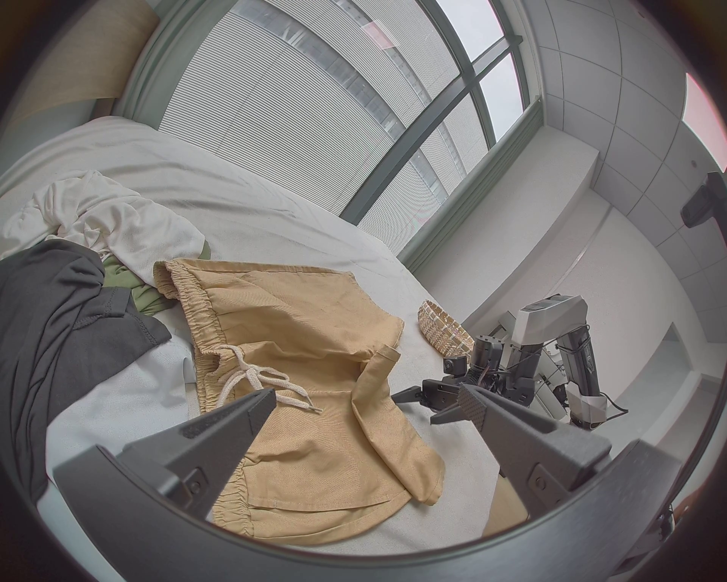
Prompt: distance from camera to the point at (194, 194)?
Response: 33.8 cm or so.

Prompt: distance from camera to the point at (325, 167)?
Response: Depth: 113.9 cm.

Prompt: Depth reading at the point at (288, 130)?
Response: About 86.2 cm.

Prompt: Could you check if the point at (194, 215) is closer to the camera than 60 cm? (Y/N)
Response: Y

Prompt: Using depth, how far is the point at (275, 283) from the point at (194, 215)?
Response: Roughly 23.0 cm in a straight line.

